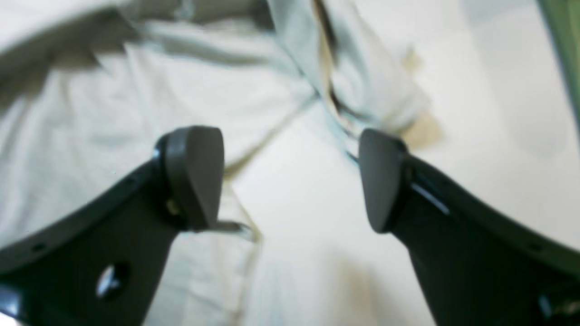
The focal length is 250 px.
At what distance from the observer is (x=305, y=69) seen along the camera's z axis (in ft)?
0.82

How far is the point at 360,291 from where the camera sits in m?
0.21

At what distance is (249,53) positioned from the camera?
259mm

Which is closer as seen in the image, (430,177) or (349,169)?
(430,177)

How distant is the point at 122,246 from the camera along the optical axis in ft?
0.20

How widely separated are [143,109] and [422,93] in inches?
10.89

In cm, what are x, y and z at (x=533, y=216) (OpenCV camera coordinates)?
(22.3, 4.9, 22.5)

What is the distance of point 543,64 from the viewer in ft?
0.86

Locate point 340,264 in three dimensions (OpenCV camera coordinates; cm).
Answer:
(4.3, 8.6, 21.2)

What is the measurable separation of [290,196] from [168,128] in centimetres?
13.3

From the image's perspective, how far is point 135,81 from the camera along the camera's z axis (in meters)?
0.25

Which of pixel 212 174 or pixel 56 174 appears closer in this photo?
pixel 212 174

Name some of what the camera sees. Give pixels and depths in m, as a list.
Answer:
- t-shirt (113, 113): 0.240 m

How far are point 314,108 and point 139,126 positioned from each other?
16.9 cm

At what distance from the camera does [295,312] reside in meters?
0.20

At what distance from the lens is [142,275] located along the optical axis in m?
0.07

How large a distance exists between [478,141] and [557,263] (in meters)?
0.24
